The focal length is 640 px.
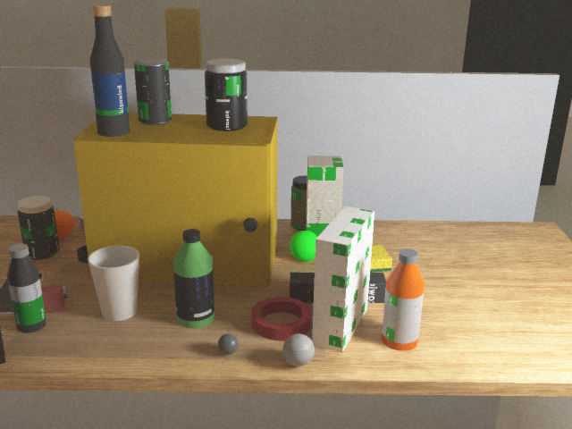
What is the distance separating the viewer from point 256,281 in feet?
4.17

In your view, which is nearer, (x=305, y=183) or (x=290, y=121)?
(x=305, y=183)

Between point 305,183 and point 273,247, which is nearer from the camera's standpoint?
point 273,247

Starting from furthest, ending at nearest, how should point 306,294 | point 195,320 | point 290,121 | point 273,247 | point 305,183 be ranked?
point 290,121
point 305,183
point 273,247
point 306,294
point 195,320

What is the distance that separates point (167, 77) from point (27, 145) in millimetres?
612

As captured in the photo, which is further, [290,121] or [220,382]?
[290,121]

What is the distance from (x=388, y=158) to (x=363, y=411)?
2.734 feet

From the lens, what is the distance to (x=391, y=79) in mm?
1605

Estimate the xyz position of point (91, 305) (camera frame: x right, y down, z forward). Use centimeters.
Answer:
(-36.5, 17.0, 121.1)

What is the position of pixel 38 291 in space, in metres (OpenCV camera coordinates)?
(-0.427, 0.134, 1.115)

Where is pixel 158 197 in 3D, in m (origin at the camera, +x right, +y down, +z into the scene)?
(-0.240, -0.031, 1.213)

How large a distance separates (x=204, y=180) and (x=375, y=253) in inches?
15.98

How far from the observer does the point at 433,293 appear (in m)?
1.27

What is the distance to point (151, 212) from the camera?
48.24 inches

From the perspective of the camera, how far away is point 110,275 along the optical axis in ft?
3.65

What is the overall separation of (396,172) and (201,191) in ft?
2.22

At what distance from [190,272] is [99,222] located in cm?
25.6

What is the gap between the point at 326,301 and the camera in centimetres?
105.7

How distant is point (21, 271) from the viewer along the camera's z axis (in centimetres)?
108.2

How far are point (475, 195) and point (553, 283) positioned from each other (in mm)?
462

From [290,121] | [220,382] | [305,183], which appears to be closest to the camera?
[220,382]

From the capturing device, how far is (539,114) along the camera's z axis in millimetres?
1640

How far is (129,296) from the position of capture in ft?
3.77
